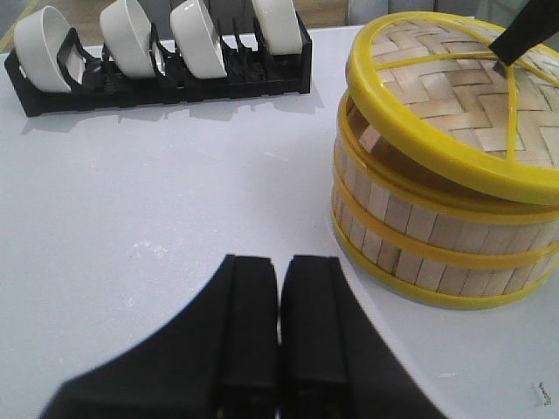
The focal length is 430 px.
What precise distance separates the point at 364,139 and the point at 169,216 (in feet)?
0.77

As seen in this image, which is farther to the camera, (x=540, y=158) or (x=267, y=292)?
(x=540, y=158)

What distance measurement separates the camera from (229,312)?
0.09m

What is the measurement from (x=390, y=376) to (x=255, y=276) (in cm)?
4.0

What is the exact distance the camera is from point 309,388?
0.07m

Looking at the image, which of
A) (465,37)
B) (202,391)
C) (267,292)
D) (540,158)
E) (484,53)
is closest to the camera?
(202,391)

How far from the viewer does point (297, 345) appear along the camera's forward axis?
3.09 inches

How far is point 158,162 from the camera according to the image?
52.6cm

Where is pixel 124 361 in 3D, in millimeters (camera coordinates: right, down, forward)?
(-25, 27, 69)

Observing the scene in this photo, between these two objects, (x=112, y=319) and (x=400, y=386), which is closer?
(x=400, y=386)

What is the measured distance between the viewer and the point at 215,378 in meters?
0.07

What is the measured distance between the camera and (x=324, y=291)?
97 mm

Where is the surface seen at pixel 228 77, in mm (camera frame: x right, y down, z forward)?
(-76, -165, 626)

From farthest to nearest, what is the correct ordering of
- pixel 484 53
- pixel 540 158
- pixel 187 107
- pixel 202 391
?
1. pixel 187 107
2. pixel 484 53
3. pixel 540 158
4. pixel 202 391

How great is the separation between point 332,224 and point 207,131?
23.0cm

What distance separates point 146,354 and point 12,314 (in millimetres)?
374

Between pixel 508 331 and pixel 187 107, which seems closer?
pixel 508 331

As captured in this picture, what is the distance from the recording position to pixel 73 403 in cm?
6.1

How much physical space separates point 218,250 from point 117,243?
102 millimetres

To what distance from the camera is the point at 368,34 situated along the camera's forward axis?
365 millimetres

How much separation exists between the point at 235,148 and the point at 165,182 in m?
0.10

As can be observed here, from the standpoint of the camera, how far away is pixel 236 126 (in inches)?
22.98

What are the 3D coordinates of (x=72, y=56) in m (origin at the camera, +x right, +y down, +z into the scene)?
(-0.302, -0.195, 0.629)
